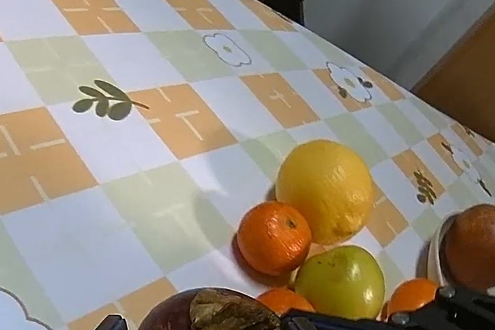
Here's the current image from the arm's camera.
From the big yellow citrus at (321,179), which vertical direction in the image leads to the green fruit at (340,281)? Pick up or down.
a) up b) down
b
The gripper's maximum opening is 2.4 cm. Is the big yellow citrus too wide to go between the fingers?
a) No b) Yes
b
Assuming the camera doesn't move, which way should the green fruit at (340,281) be pushed sideways so it sits in the horizontal centre of the image?
a) right b) left
b
